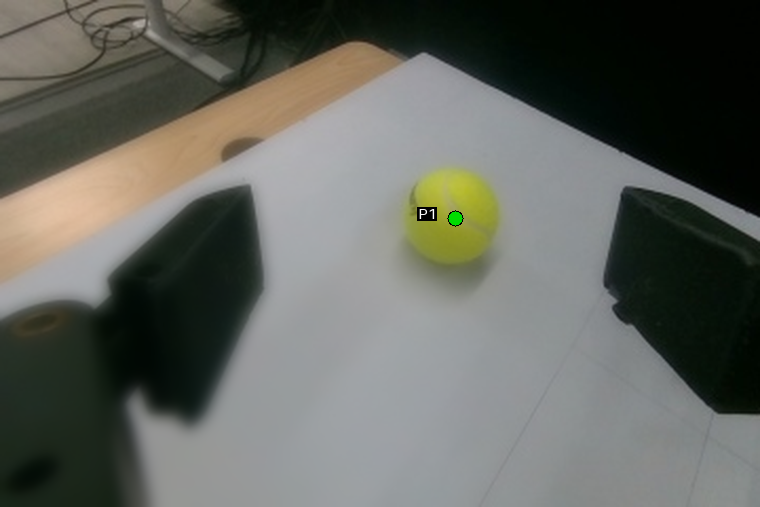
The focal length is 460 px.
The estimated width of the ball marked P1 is 62 mm.
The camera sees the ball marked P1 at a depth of 294 mm.
